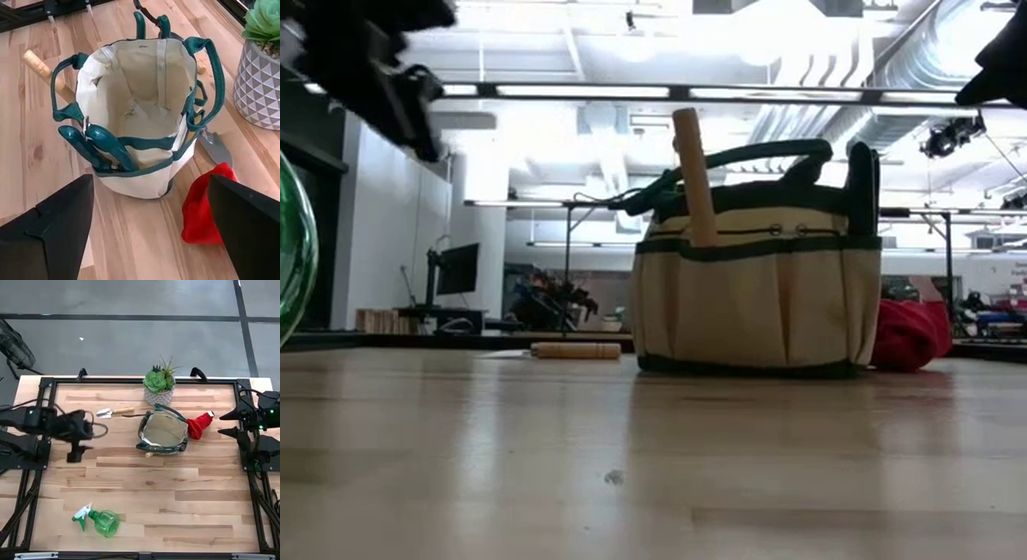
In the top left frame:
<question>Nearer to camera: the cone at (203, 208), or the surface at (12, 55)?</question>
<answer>Should be the cone at (203, 208).</answer>
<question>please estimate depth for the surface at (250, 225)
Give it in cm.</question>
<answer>Somewhere near 7.6cm.</answer>
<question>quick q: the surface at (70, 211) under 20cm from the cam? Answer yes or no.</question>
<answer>Yes</answer>
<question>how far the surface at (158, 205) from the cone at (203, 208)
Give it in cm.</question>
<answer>About 8.2cm apart.</answer>
